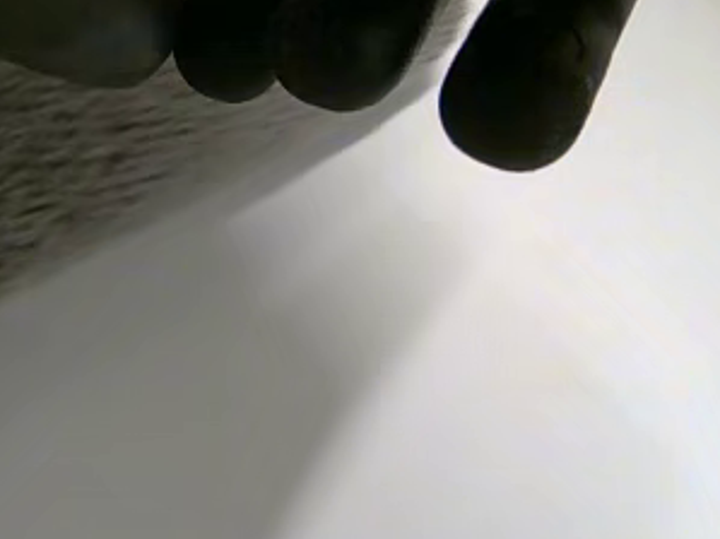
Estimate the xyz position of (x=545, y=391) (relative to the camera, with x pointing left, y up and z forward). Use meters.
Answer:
(-0.040, -0.026, 0.222)

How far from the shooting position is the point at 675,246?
0.989 feet

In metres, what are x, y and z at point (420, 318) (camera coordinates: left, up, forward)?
(-0.013, -0.010, 0.216)

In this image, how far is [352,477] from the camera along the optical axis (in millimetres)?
179

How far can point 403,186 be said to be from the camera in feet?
0.795

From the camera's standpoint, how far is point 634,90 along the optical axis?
378mm

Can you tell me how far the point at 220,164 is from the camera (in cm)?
20.5

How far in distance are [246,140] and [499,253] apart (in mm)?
72

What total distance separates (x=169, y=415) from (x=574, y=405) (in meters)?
0.100

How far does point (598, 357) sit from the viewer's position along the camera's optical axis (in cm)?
24.1

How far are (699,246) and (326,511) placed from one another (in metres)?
0.185

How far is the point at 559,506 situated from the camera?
0.204m

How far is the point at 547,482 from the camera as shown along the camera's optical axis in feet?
0.675

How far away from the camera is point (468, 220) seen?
248 millimetres

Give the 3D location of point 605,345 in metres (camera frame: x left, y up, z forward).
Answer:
(-0.059, -0.018, 0.246)

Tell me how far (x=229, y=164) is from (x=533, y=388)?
3.28 inches
